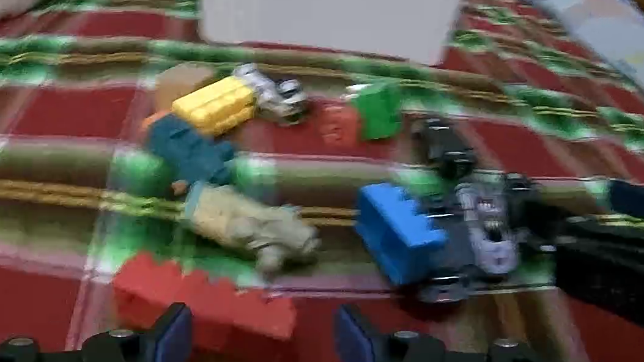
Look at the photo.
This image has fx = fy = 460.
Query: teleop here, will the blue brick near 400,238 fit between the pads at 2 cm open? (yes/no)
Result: No.
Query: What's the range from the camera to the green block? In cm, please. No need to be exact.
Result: 28 cm.
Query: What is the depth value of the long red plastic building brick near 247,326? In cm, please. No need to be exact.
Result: 17 cm.
